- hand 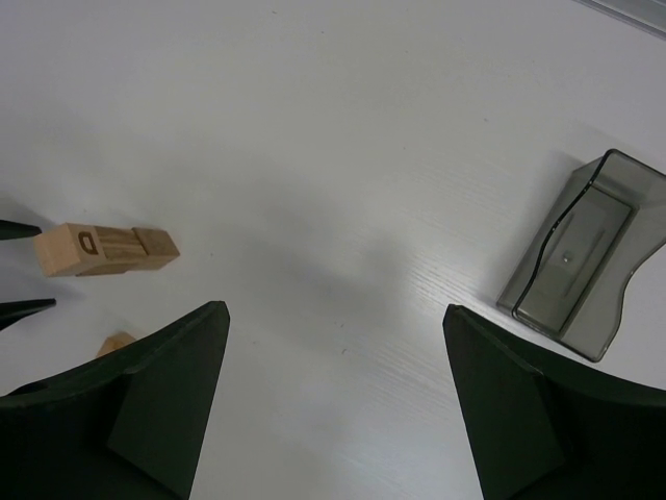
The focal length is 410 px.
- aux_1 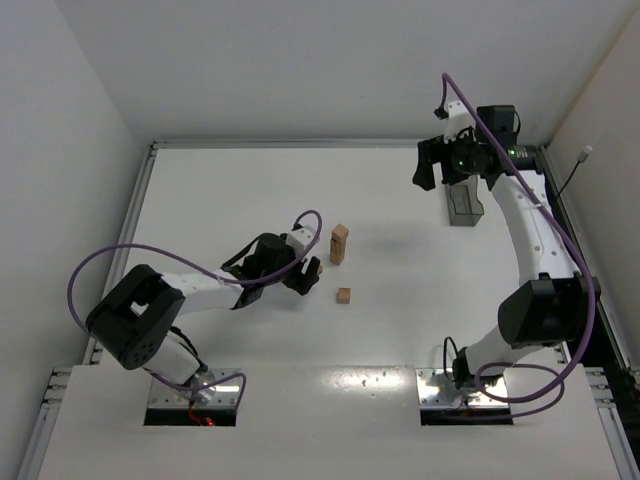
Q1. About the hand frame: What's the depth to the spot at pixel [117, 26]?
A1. 0.432 meters

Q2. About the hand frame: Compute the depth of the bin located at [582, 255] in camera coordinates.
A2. 0.388 meters

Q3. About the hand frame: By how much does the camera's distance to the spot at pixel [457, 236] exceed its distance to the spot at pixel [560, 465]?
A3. 0.329 meters

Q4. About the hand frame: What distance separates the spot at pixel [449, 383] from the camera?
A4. 0.400 meters

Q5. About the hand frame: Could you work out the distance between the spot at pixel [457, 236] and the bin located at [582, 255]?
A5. 0.120 meters

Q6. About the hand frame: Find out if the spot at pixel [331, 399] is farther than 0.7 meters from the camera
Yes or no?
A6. no

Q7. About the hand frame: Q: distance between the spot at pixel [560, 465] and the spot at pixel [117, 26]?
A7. 0.534 meters

